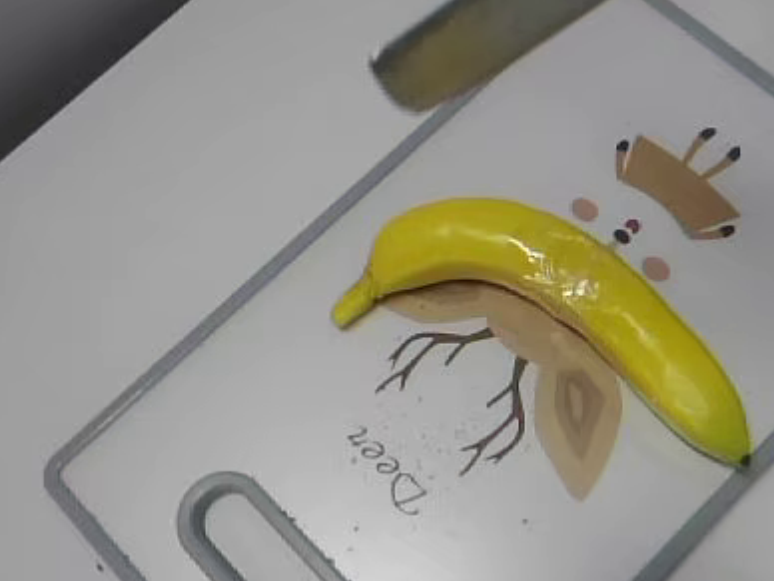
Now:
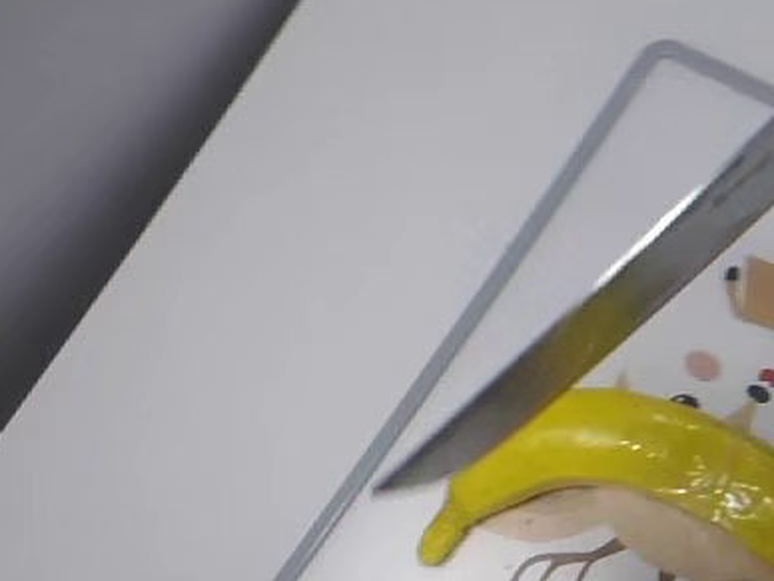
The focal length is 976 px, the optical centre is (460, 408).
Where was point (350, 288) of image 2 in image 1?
[311, 105]
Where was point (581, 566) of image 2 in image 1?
[456, 345]
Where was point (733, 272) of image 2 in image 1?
[623, 145]
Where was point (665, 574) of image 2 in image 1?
[520, 359]
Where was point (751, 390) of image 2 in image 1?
[617, 232]
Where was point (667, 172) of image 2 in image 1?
[586, 60]
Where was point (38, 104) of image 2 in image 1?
out of view
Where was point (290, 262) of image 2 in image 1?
[264, 76]
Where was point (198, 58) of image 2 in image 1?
out of view
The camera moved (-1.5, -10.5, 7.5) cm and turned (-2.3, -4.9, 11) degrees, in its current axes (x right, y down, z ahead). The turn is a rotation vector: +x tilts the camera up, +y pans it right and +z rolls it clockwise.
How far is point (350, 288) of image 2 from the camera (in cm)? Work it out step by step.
Same point in image 1: (311, 105)
Lens distortion: small
With the camera's turn undone = (311, 105) rotated by (2.3, 4.9, -11) degrees = (335, 92)
Parallax in y = 92 - 288 = -196 px
Pixels from centre = 92 - 408 = -316 px
Depth = (focal length * move down - pixels from centre * move ahead) / parallax = (976 * (-10.5) - (-316) * 7.5) / (-196) = (-10248 - (-2370)) / (-196) = -7878 / (-196) = 40.2 cm
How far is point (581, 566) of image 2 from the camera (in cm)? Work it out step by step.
Same point in image 1: (456, 345)
Lens distortion: small
With the camera's turn undone = (456, 345) rotated by (2.3, 4.9, -11) degrees = (523, 299)
Parallax in y = 299 - 566 = -267 px
Pixels from centre = 299 - 408 = -109 px
Depth = (focal length * move down - pixels from centre * move ahead) / parallax = (976 * (-10.5) - (-109) * 7.5) / (-267) = (-10248 - (-817.5)) / (-267) = -9430.5 / (-267) = 35.3 cm
